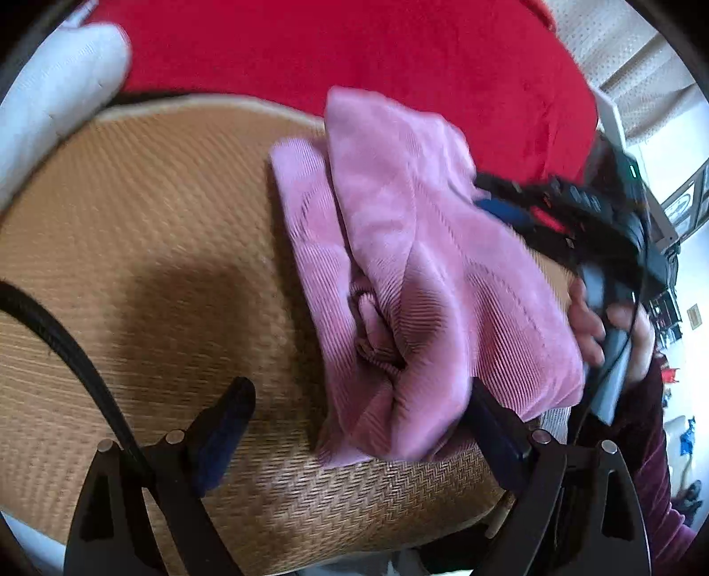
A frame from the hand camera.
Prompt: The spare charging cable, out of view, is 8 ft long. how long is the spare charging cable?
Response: The spare charging cable is 8 ft long.

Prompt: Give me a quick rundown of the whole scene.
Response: A bunched-up pink ribbed cloth sits on a tan woven surface, with a large red fabric item behind it. Black gripper fingers are at the bottom of the frame. On the right, a hand holds another gripper device that reaches the cloth.

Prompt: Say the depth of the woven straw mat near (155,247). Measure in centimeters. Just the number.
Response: 12.6

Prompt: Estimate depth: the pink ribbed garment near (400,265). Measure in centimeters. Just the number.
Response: 12.0

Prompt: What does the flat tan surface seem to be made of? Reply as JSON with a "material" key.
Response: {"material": "woven straw or similar fibre"}

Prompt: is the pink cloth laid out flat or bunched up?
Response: The pink cloth is bunched up and loosely folded over.

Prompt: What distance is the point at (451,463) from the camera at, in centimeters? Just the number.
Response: 14.5

